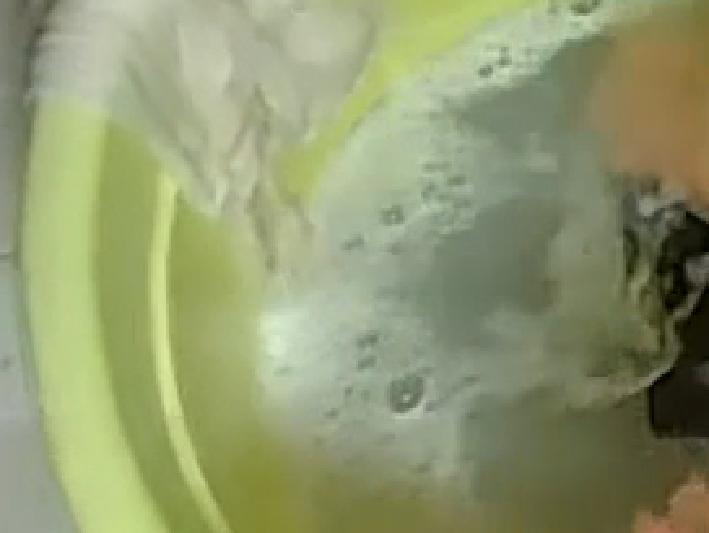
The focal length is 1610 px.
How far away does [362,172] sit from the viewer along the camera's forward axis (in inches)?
24.09

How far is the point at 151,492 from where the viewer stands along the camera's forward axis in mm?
399

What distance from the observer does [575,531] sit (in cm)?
59.3

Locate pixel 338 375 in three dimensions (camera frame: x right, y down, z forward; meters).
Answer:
(-0.005, 0.040, 0.601)

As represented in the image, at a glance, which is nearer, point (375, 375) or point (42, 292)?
point (42, 292)

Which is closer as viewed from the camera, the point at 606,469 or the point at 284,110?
the point at 284,110

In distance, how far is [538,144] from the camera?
0.61 metres

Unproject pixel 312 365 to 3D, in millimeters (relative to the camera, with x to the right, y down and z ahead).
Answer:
(-15, 36, 601)

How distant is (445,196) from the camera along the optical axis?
60.8 cm

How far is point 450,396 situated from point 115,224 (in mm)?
202

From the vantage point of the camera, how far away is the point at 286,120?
522mm

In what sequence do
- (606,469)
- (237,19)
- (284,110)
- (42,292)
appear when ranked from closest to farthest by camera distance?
(42,292), (237,19), (284,110), (606,469)

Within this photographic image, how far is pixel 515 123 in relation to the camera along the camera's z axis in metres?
0.61

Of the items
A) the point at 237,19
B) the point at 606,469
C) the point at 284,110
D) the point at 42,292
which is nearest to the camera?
the point at 42,292

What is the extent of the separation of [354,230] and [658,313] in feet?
0.41

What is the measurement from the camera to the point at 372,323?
60.2 cm

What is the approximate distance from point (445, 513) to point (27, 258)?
0.24 metres

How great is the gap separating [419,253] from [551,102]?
0.253ft

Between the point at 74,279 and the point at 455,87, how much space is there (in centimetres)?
24.5

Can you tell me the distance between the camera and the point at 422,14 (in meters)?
0.62

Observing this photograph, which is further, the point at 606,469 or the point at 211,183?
the point at 606,469

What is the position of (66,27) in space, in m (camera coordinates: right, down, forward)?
(-0.075, -0.062, 0.425)

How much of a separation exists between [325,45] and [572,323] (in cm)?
13.6
